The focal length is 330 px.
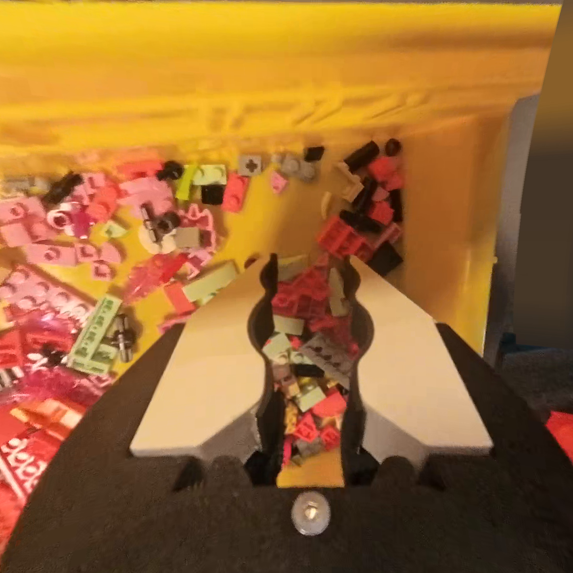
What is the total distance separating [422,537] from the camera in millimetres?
45

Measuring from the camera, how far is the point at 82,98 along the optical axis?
0.061m

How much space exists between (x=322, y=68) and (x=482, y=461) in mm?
78

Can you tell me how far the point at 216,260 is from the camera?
0.514ft

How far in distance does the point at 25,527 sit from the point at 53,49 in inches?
2.76

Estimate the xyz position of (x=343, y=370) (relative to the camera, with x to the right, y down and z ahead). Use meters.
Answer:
(0.033, 0.048, 0.181)

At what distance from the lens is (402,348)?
3.29 inches

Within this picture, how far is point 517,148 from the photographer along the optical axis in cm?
17.0

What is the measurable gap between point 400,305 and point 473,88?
61 mm

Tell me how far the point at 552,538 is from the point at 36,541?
0.263ft

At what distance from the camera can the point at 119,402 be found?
0.245 feet

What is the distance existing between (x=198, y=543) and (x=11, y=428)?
15.5 centimetres

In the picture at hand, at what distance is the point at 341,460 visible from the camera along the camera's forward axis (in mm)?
198

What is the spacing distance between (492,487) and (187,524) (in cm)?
5.1

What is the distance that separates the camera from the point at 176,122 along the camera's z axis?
8.2 centimetres

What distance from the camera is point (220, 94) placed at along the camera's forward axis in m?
0.067

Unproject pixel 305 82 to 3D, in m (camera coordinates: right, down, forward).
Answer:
(0.004, -0.040, 0.064)

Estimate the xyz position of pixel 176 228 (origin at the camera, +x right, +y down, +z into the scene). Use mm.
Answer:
(-45, -24, 142)
